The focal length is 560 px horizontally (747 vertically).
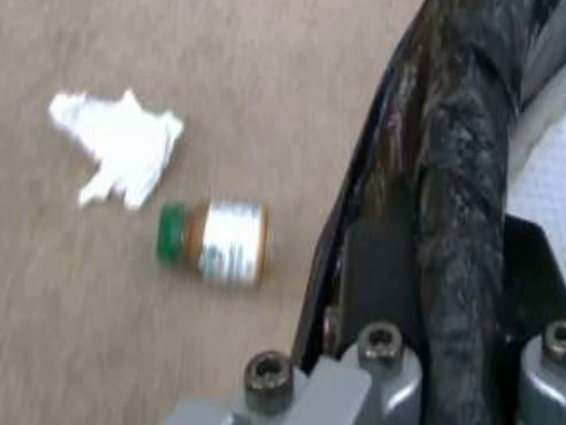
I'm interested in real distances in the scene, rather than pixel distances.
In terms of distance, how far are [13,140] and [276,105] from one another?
0.838ft

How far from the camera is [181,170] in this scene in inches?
23.09

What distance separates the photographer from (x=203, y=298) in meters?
0.521

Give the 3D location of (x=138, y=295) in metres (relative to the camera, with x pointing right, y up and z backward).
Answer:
(-0.121, -0.053, -0.514)

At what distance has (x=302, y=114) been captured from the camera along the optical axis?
649 millimetres

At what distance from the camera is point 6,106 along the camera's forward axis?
1.950 ft

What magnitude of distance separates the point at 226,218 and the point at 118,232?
0.105 m

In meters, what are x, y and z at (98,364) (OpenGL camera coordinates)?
(-0.143, -0.090, -0.479)

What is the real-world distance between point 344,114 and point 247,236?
8.46 inches

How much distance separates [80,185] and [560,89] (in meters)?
0.484

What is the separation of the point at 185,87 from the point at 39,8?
6.75 inches

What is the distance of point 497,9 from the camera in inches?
3.96

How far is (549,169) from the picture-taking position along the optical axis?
16.3 centimetres

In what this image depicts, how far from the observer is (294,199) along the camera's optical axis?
0.587 m

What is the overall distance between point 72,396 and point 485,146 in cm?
43.0

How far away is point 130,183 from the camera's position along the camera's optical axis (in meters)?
0.557

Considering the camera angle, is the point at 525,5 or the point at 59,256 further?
the point at 59,256

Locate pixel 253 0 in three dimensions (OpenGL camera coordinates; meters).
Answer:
(-0.035, 0.203, -0.735)

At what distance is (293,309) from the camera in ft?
1.723
